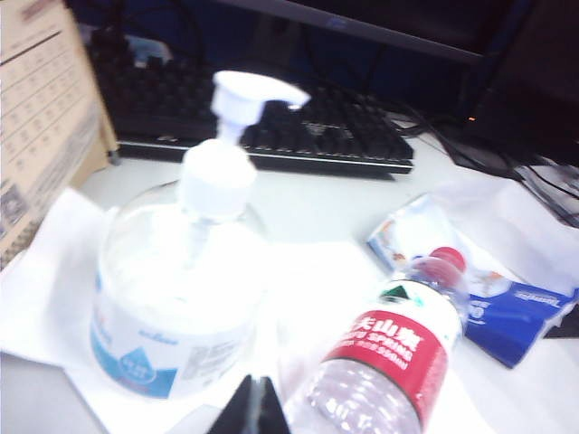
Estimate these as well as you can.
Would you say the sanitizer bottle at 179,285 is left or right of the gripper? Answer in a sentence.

The side of the gripper that the sanitizer bottle at 179,285 is on is the left.

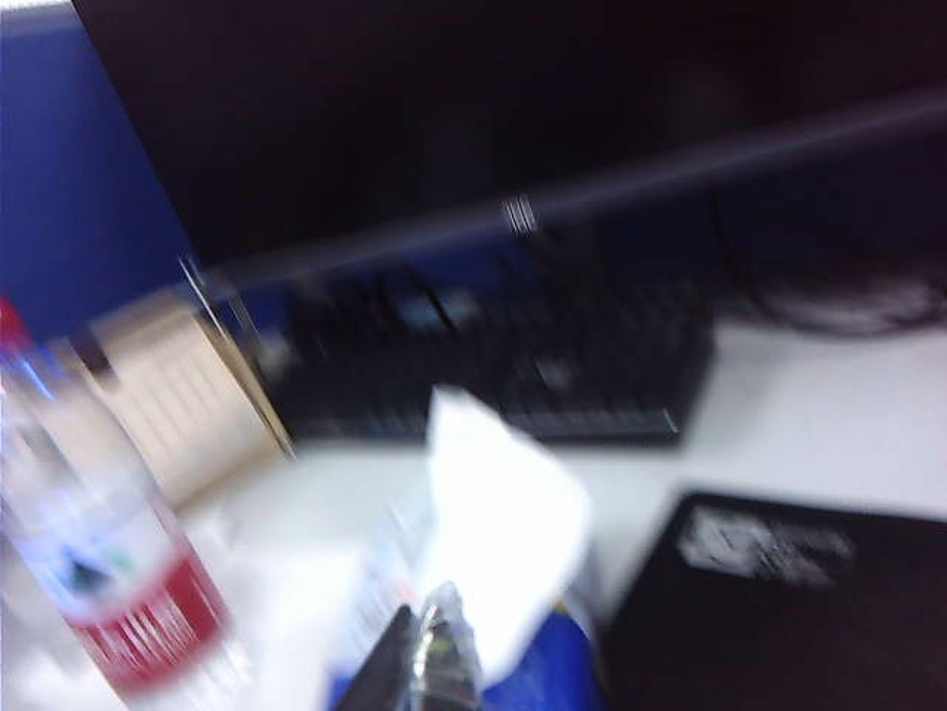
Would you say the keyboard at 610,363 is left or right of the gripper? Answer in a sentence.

The side of the gripper that the keyboard at 610,363 is on is the right.

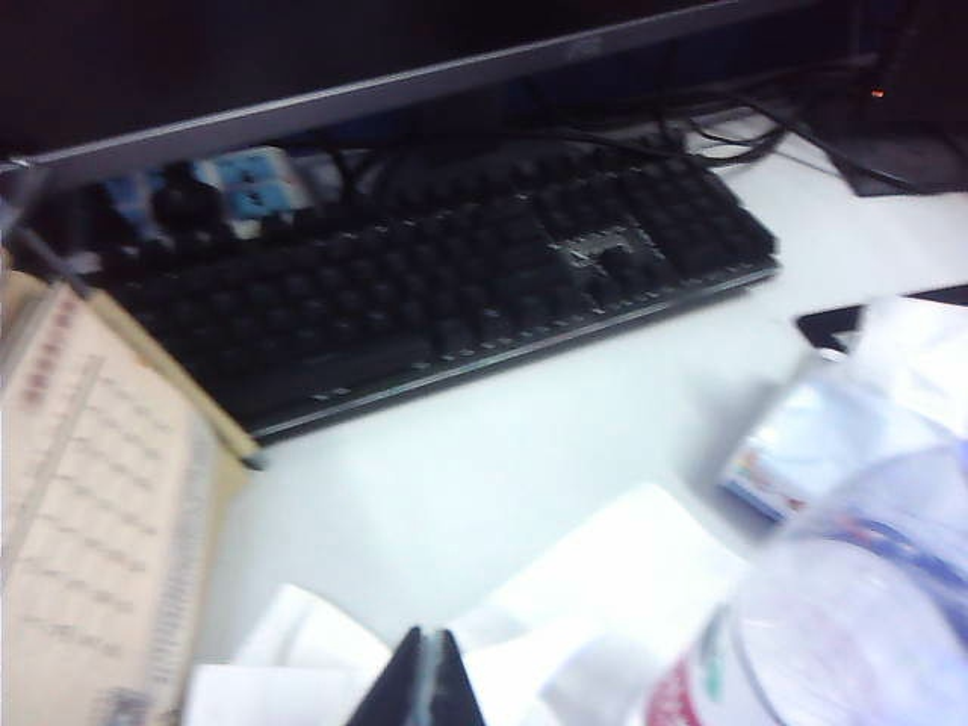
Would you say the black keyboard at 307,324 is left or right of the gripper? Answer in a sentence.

The side of the gripper that the black keyboard at 307,324 is on is the left.

